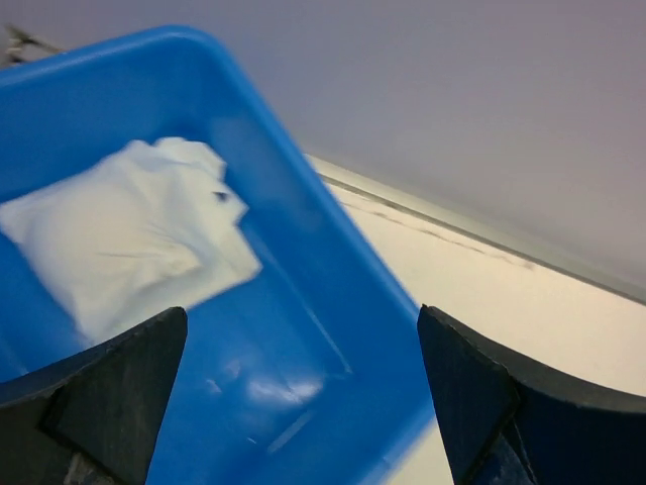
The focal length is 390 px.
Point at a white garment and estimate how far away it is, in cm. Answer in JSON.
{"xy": [132, 237], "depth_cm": 33.2}
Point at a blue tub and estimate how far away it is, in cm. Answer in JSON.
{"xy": [338, 258], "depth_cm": 34.8}
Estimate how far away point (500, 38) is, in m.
0.303
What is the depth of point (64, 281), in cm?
31.8
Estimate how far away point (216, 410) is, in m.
0.362
